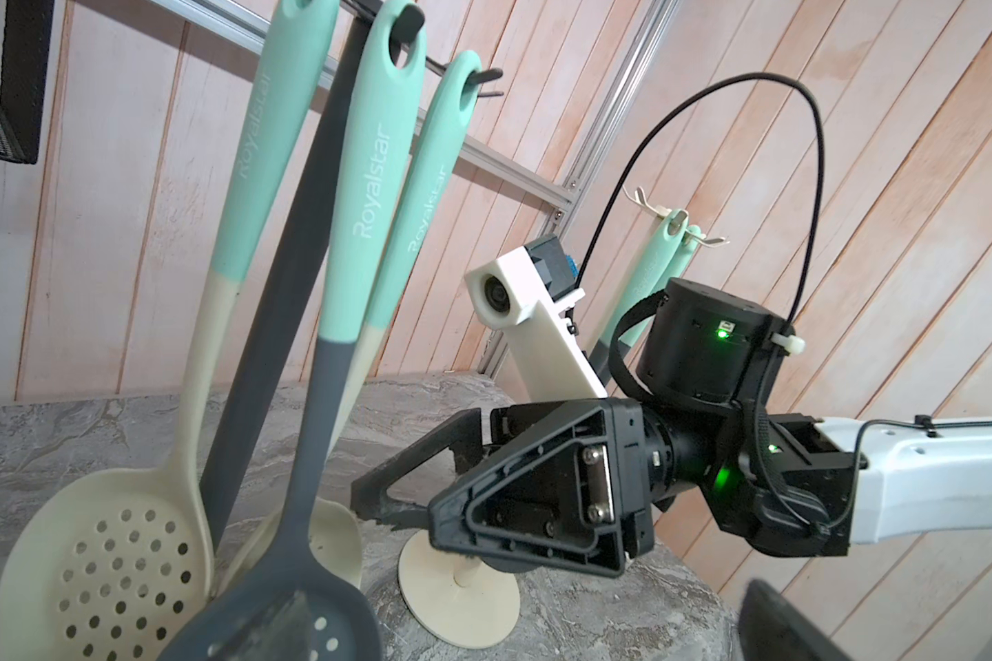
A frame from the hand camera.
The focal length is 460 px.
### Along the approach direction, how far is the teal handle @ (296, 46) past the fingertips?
Moving straight along its axis, the tool tip reaches the level of the teal handle @ (296, 46) after 4.3 in.

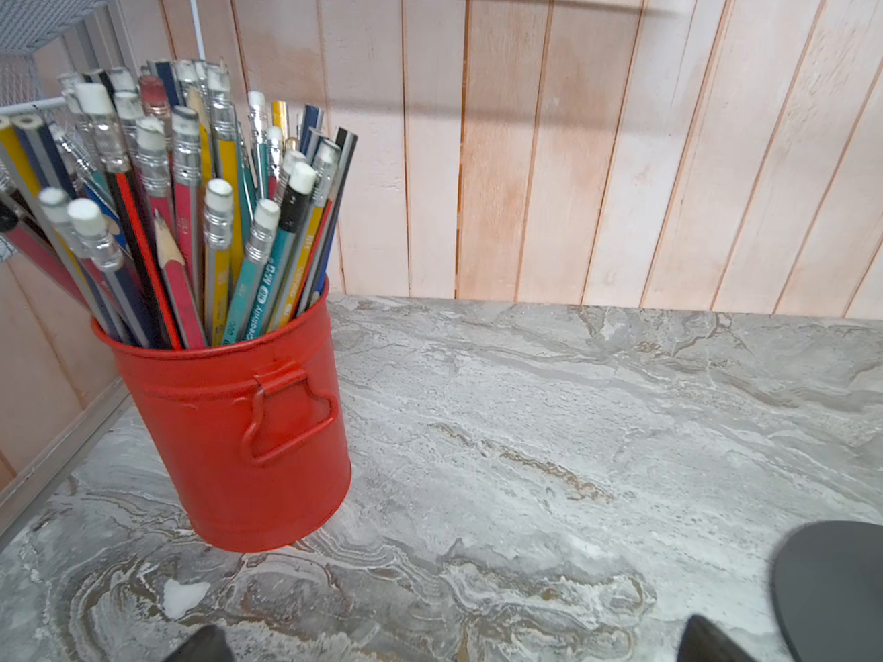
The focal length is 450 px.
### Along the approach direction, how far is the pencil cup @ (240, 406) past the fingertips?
Moving straight along its axis, the tool tip reaches the level of the pencil cup @ (240, 406) after 3.7 in.

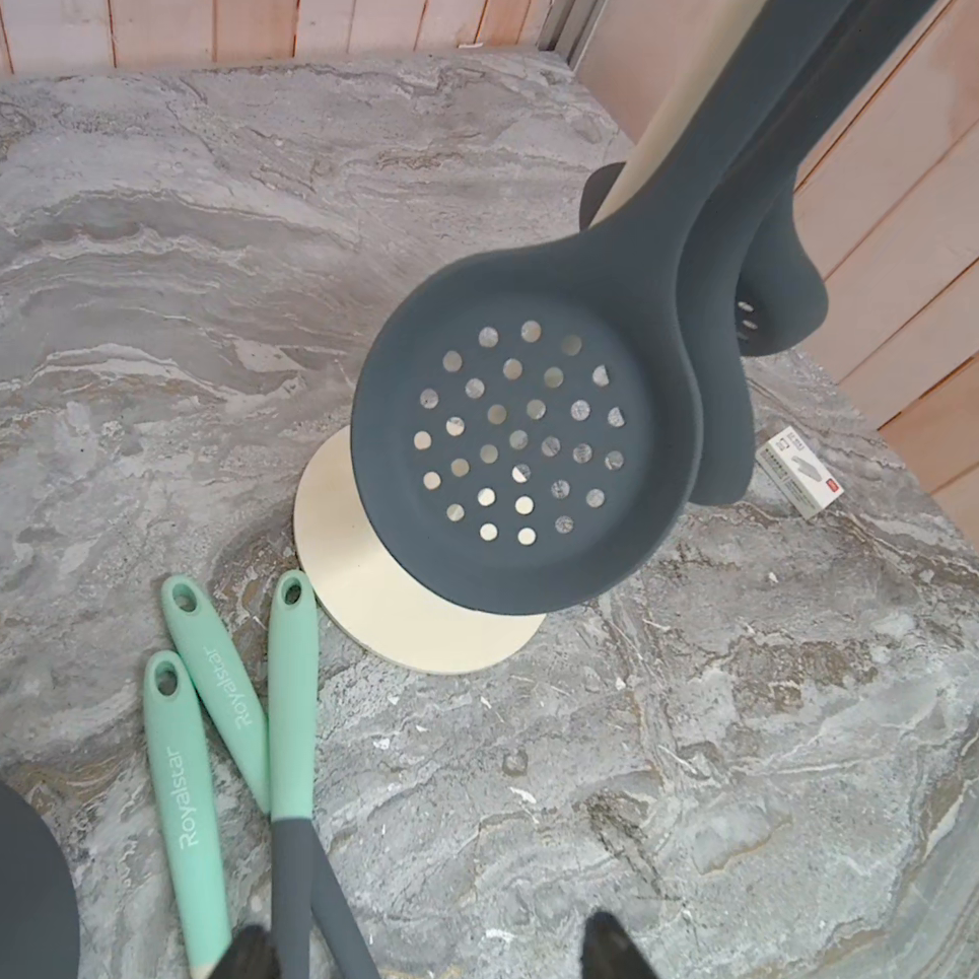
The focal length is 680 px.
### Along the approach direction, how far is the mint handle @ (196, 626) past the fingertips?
Moving straight along its axis, the tool tip reaches the level of the mint handle @ (196, 626) after 6.9 in.

